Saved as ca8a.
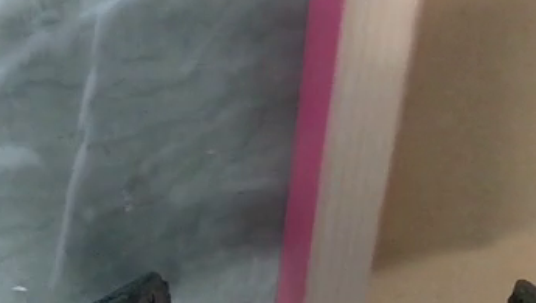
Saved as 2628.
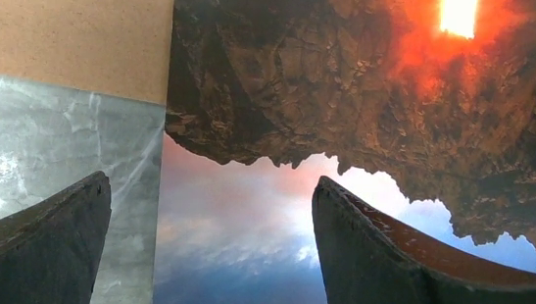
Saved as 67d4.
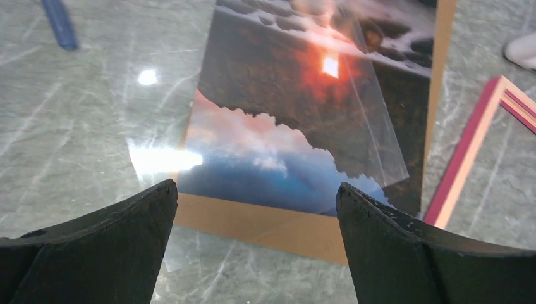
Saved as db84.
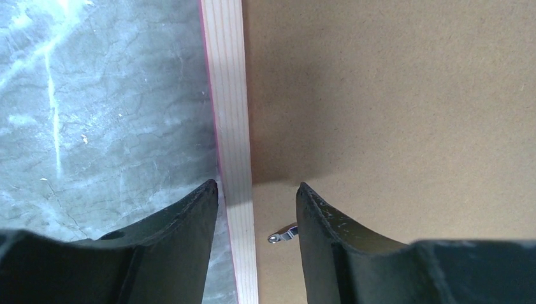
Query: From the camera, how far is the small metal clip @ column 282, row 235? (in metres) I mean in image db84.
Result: 0.180 metres
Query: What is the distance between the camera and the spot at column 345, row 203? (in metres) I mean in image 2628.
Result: 0.115 metres
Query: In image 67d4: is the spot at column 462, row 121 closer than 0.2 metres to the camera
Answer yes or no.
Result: no
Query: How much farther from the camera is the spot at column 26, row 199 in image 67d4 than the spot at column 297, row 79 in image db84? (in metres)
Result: 0.120 metres
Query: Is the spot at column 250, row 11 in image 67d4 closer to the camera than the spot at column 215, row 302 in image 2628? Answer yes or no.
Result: no
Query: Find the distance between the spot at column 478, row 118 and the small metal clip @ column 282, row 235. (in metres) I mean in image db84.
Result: 0.140 metres
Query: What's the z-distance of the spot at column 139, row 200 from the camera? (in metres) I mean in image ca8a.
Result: 0.145 metres
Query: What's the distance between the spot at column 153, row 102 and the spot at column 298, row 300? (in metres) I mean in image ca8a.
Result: 0.055 metres
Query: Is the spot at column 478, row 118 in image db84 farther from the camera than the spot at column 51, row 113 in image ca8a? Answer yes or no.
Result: yes
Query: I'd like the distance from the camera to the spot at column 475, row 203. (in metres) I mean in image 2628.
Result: 0.261 metres
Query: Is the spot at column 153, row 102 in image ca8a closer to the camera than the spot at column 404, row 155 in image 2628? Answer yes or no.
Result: yes
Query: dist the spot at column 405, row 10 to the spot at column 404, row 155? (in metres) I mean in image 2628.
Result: 0.078 metres
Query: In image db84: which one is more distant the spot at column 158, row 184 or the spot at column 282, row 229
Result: the spot at column 282, row 229
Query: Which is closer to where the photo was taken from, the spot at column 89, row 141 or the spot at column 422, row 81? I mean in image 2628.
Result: the spot at column 89, row 141
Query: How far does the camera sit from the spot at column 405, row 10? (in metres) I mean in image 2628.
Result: 0.216 metres
